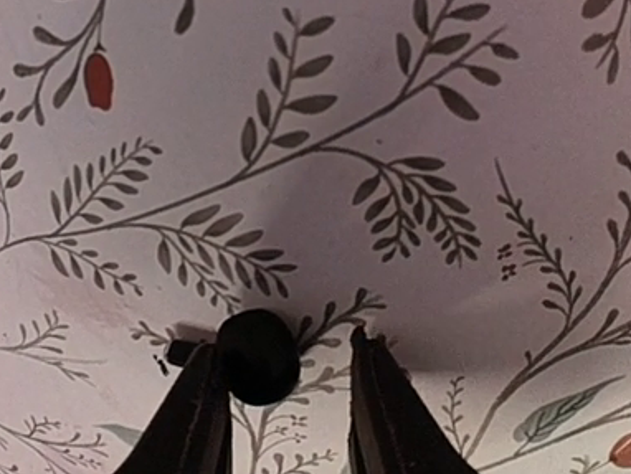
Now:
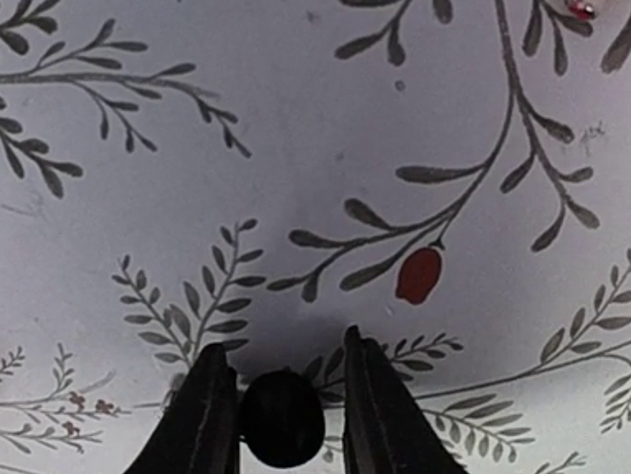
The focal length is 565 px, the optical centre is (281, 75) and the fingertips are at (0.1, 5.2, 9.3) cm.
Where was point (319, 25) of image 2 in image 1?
out of view
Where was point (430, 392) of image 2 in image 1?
[159, 205]
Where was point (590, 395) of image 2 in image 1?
[334, 206]
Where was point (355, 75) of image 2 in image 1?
out of view
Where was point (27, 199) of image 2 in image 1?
out of view
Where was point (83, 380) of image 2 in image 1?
out of view
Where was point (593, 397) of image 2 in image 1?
[340, 208]
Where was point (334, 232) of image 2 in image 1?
[34, 58]
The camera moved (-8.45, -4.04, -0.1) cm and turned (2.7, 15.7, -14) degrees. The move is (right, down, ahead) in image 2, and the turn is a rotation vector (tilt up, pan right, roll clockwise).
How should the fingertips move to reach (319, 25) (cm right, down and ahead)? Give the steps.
In image 1: out of view, so can't triangulate
Depth by eye ≈ 8.8 cm
Right of the camera = (x - centre x) * depth / focal length = (319 - 281) * 8.8 / 565 = 0.6 cm
Down from the camera = (y - centre y) * depth / focal length = (25 - 75) * 8.8 / 565 = -0.8 cm
From the fingertips = (right, down, depth) - fingertips = (0.6, -0.8, 8.8) - (0.1, 5.2, 9.3) = (0.5, -6.0, -0.5) cm
Between the fingers? no
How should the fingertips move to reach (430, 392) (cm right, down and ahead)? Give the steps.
In image 1: (159, 205)
Lens distortion: large, but it has little effect on this depth
With the camera's turn undone = (159, 205) rotated by (-2.7, -15.7, 14) degrees = (-56, 192)
Parallax in x = -56 - 430 = -486 px
Pixels from centre = -56 - 281 = -337 px
Depth = (focal length * move right - pixels from centre * move ahead) / parallax = (565 * (-8.45) - (-337) * (-0.1)) / (-486) = (-4774.25 - 33.7) / (-486) = -4807.95 / (-486) = 9.9 cm
Right of the camera ≈ 3.0 cm
Down from the camera ≈ 6.4 cm
From the fingertips = (right, down, depth) - fingertips = (3.0, 6.4, 9.9) - (0.1, 5.2, 9.3) = (2.9, 1.2, 0.6) cm
Between the fingers? maybe
